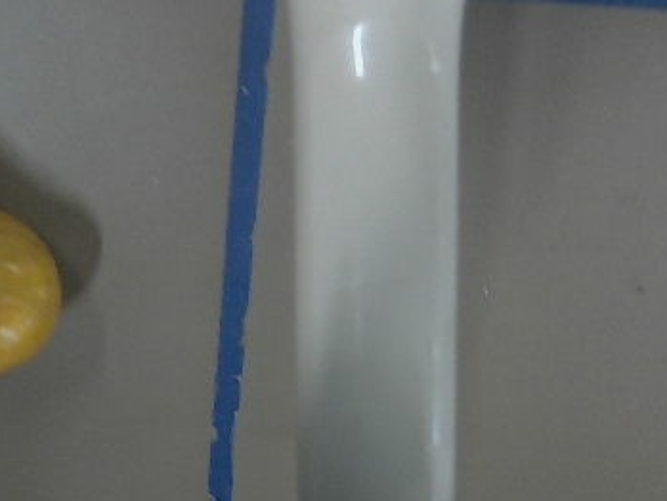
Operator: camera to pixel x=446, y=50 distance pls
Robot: 117 millimetres
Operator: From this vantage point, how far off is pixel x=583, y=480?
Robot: 377 millimetres
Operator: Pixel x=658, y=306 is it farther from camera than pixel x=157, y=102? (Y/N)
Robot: Y
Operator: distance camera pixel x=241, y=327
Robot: 317 millimetres
